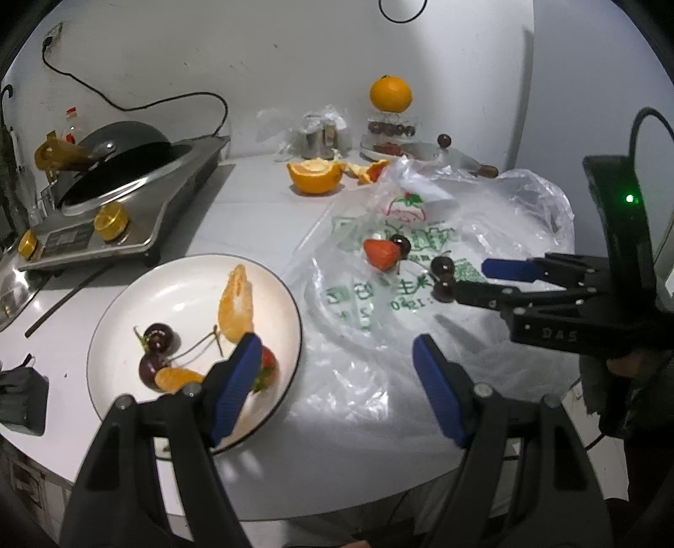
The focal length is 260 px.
1. Looking from the camera, how much further away is the whole orange at column 390, row 93 than the white plate at column 291, row 303?
260 mm
2. Looking from the camera, how much further away is the surface at column 498, row 98 than the strawberry at column 380, row 252?
348 mm
3. Looking from the camera, how much further away is the surface at column 329, row 379 than the surface at column 551, row 312?
72 mm
4. Looking from the camera, how much further away is the surface at column 344, row 220 than the surface at column 271, row 398?
131 mm
5. Compute the norm of the vector from the white plate at column 291, row 303 to the strawberry at column 380, row 252.
109 mm
6. Compare the depth of the surface at column 150, row 362 and the surface at column 219, row 433. Which is farther?
the surface at column 150, row 362
7. For the log: distance between the whole orange at column 390, row 93 and the surface at column 498, row 98?
512 mm
8. What distance is there between the surface at column 551, row 312 and the surface at column 329, row 379?
150 mm
